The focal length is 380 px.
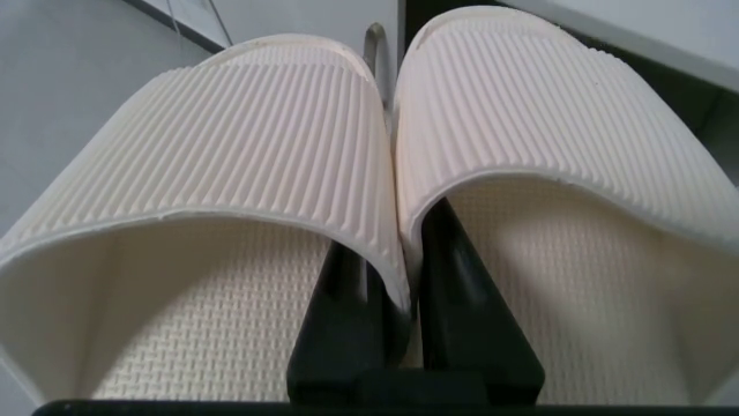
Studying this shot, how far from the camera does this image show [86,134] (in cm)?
133.6

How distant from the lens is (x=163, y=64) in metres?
1.478

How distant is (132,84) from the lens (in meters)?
1.418

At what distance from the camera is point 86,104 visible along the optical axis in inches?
54.75

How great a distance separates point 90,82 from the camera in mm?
1426
